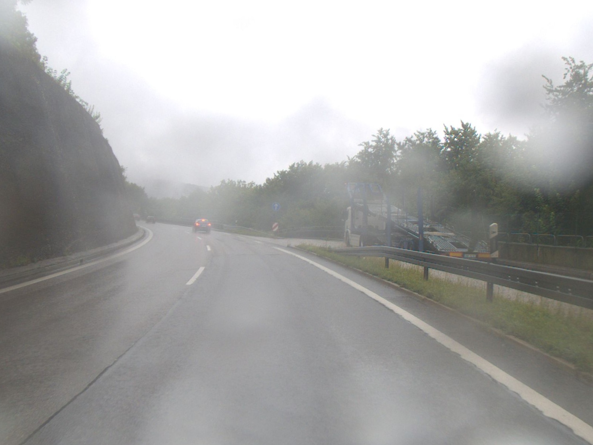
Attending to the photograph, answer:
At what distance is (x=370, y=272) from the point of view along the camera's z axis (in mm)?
18016

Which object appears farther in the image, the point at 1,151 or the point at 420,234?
the point at 420,234

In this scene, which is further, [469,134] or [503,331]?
[469,134]

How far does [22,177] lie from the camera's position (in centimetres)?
2189

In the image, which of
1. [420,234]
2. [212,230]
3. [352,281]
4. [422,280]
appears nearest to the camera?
[422,280]

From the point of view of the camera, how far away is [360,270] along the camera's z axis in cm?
1973

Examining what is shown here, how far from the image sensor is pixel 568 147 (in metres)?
30.8

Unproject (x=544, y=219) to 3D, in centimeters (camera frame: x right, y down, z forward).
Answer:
(1182, -11, 3056)

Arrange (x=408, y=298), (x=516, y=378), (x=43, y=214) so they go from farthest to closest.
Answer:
(x=43, y=214) > (x=408, y=298) > (x=516, y=378)

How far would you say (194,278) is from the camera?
57.6ft

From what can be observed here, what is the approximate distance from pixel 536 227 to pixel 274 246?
3063cm

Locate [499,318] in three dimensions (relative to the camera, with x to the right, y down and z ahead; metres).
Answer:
(2.86, 1.30, 9.07)

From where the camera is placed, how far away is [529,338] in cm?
798

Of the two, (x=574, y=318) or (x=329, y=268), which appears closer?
(x=574, y=318)

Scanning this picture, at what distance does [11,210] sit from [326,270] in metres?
10.00

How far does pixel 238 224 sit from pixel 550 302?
218 feet

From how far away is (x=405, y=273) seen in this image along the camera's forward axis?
1665 cm

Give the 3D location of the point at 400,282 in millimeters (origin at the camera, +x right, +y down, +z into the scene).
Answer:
(2419, 1331, 14879)

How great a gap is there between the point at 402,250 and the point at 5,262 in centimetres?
1934

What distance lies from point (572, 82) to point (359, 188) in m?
17.4

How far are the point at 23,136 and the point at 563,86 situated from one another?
38.3 metres

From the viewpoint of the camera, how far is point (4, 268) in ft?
59.1

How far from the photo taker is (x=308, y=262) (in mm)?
24118
